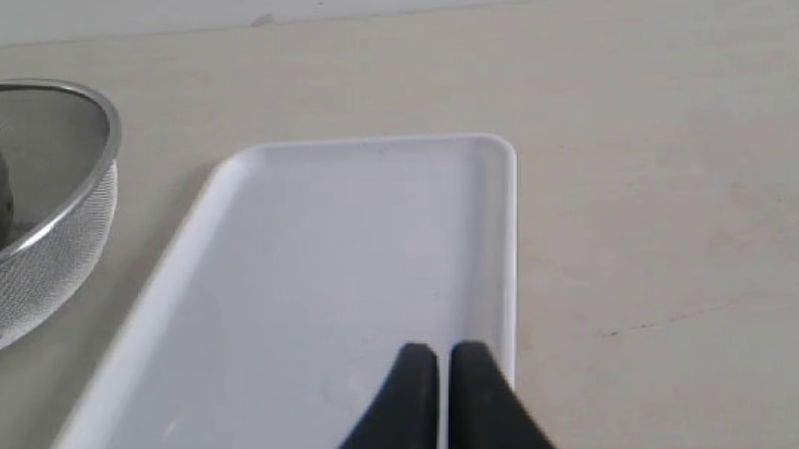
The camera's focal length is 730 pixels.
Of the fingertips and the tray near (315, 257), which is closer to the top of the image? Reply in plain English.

The tray near (315, 257) is nearer the top of the image than the fingertips.

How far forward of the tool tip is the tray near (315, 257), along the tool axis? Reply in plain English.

The gripper's remaining advance to be level with the tray near (315, 257) is 0.259 metres.

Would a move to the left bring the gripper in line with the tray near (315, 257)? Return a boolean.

true

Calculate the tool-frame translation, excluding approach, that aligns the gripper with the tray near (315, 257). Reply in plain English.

The alignment correction needed for the tray near (315, 257) in gripper coordinates is 0.070 metres to the left and 0.095 metres down.

